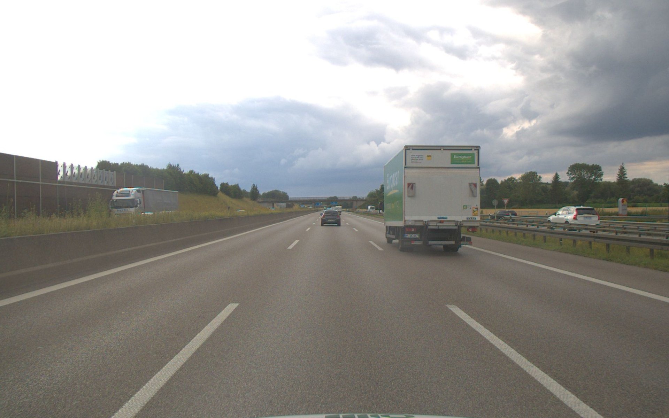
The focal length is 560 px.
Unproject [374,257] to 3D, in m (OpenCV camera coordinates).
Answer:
(1.06, 1.55, 17.48)

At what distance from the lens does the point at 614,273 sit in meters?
13.4

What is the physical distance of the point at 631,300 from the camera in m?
9.51

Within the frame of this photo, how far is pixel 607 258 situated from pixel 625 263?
1543 mm

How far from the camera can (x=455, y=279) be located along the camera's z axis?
12500 mm

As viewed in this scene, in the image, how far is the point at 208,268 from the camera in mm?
14297

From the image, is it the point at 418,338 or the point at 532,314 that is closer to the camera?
the point at 418,338

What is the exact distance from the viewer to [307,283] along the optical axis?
1153 centimetres

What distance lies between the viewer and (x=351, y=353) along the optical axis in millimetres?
6019

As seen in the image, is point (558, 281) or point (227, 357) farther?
point (558, 281)

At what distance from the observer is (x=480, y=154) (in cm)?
1748

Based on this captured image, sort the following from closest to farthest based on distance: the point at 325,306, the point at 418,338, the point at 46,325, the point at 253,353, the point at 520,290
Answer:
the point at 253,353 → the point at 418,338 → the point at 46,325 → the point at 325,306 → the point at 520,290

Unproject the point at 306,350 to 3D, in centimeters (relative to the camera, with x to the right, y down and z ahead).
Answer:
(-37, 149, 607)

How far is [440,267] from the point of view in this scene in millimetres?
14929

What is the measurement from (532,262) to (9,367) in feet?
45.5

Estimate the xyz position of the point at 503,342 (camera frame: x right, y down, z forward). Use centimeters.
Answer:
(188, 149, 646)

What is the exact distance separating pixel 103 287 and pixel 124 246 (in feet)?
18.7

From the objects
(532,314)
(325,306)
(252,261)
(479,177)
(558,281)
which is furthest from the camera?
(479,177)

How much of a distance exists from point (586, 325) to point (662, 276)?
23.0ft

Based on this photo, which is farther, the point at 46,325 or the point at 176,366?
the point at 46,325

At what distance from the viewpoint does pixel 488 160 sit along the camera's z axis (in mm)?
17490

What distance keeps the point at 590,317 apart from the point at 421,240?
37.1ft

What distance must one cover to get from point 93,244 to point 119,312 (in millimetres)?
6565
